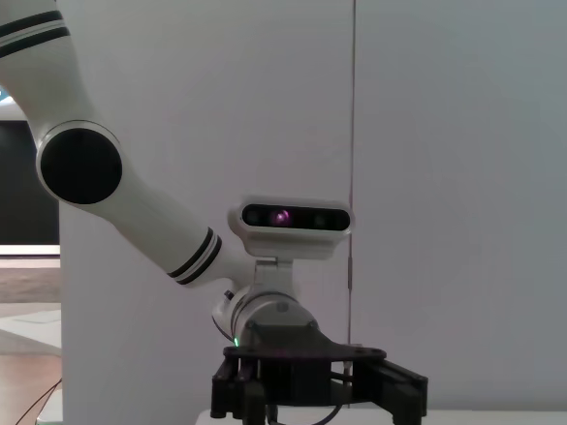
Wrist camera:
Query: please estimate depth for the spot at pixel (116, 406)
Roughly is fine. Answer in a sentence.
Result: The camera sees the spot at pixel (116, 406) at a depth of 764 millimetres.
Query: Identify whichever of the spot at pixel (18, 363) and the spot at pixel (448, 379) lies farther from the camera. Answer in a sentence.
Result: Comparing the spot at pixel (448, 379) and the spot at pixel (18, 363), the more distant object is the spot at pixel (18, 363).
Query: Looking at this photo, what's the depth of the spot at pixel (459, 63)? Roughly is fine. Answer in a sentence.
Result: The distance between the lens and the spot at pixel (459, 63) is 760 millimetres.
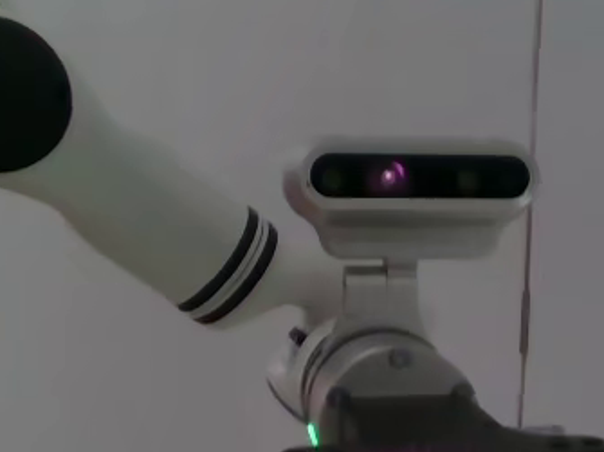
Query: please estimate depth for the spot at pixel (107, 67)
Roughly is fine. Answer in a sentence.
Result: The camera sees the spot at pixel (107, 67) at a depth of 733 millimetres.
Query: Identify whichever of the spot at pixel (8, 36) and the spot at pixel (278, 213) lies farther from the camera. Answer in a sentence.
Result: Comparing the spot at pixel (278, 213) and the spot at pixel (8, 36), the more distant object is the spot at pixel (278, 213).
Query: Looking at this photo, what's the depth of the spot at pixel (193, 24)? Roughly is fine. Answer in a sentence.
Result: The distance between the lens and the spot at pixel (193, 24) is 727 millimetres.
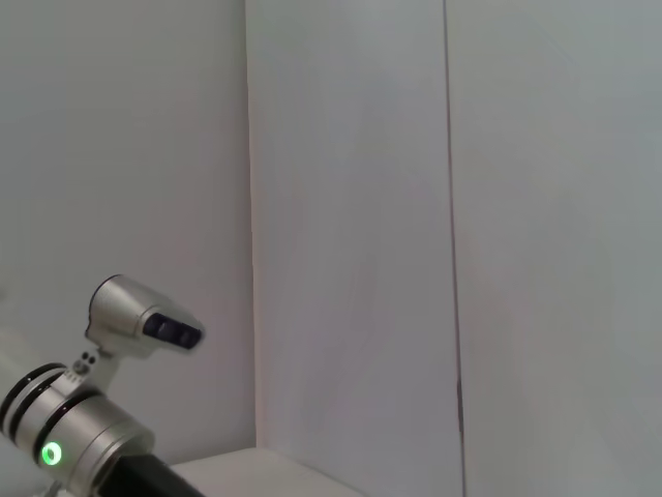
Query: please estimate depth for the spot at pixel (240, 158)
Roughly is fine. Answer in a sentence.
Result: The camera sees the spot at pixel (240, 158) at a depth of 898 millimetres.
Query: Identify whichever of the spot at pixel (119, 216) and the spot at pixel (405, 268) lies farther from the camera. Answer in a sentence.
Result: Comparing the spot at pixel (405, 268) and the spot at pixel (119, 216), the more distant object is the spot at pixel (119, 216).
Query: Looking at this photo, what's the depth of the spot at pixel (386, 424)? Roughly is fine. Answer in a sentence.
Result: The distance between the lens and the spot at pixel (386, 424) is 695 millimetres.
